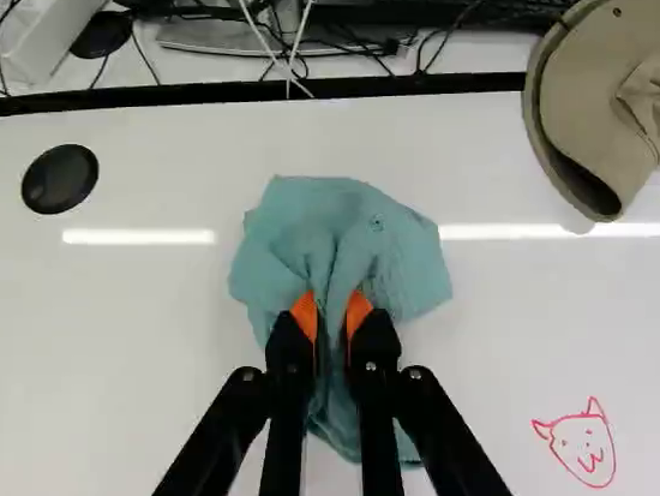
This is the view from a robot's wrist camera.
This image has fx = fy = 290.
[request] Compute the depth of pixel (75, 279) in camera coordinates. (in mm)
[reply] 281 millimeters, roughly.
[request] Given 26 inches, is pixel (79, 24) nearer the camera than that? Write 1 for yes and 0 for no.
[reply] 1
